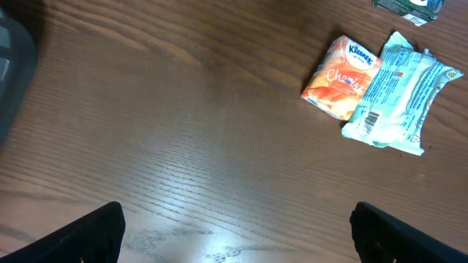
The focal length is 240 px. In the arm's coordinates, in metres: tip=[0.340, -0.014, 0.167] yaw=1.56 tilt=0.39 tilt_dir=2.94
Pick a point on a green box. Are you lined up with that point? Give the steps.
Green box: pixel (420, 11)
Where the gripper would land: (221, 151)
Gap right in the picture: about 0.206 m
Gap up in the picture: about 0.152 m
Picture right, in the arm's axes = (cos(yaw), sin(yaw)) = (cos(1.56), sin(1.56)) = (0.011, 1.000)
Picture up, in the arm's axes = (-sin(yaw), cos(yaw)) = (-1.000, 0.011)
Move = gap right * picture right + gap up * picture up = 0.206 * (0.011, 1.000) + 0.152 * (-1.000, 0.011) = (-0.150, 0.208) m
New position = tip + move = (0.340, -0.014) + (-0.150, 0.208) = (0.190, 0.194) m
Distance to move = sqrt((-0.150)^2 + 0.208^2) = 0.256 m
Lined up (within 0.02 m)? 0.256 >= 0.02, so no
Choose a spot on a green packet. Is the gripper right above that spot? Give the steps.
Green packet: pixel (384, 125)
Where the gripper would land: (221, 151)
Gap right in the picture: about 0.170 m
Gap up in the picture: about 0.032 m
Picture right, in the arm's axes = (cos(yaw), sin(yaw)) = (cos(1.56), sin(1.56)) = (0.011, 1.000)
Picture up, in the arm's axes = (-sin(yaw), cos(yaw)) = (-1.000, 0.011)
Move = gap right * picture right + gap up * picture up = 0.170 * (0.011, 1.000) + 0.032 * (-1.000, 0.011) = (-0.030, 0.170) m
New position = tip + move = (0.340, -0.014) + (-0.030, 0.170) = (0.310, 0.156) m
Distance to move = sqrt((-0.030)^2 + 0.170^2) = 0.173 m
Lined up (within 0.02 m)? 0.173 >= 0.02, so no
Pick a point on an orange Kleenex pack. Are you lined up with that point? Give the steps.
Orange Kleenex pack: pixel (345, 74)
Where the gripper would land: (221, 151)
Gap right in the picture: about 0.124 m
Gap up in the picture: about 0.083 m
Picture right, in the arm's axes = (cos(yaw), sin(yaw)) = (cos(1.56), sin(1.56)) = (0.011, 1.000)
Picture up, in the arm's axes = (-sin(yaw), cos(yaw)) = (-1.000, 0.011)
Move = gap right * picture right + gap up * picture up = 0.124 * (0.011, 1.000) + 0.083 * (-1.000, 0.011) = (-0.082, 0.125) m
New position = tip + move = (0.340, -0.014) + (-0.082, 0.125) = (0.258, 0.111) m
Distance to move = sqrt((-0.082)^2 + 0.125^2) = 0.149 m
Lined up (within 0.02 m)? 0.149 >= 0.02, so no
